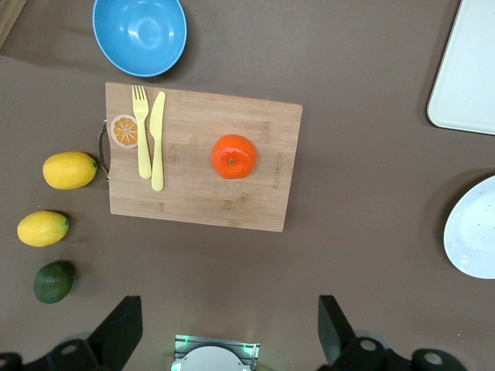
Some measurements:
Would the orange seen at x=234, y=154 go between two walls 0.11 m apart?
Yes.
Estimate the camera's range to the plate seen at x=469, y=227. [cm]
I'd say 58.1 cm.
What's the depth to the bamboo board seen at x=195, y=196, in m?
0.559 m, roughly.
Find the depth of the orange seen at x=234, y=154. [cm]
Estimated at 47.4 cm.
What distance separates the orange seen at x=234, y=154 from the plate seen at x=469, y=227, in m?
Approximately 0.485 m.
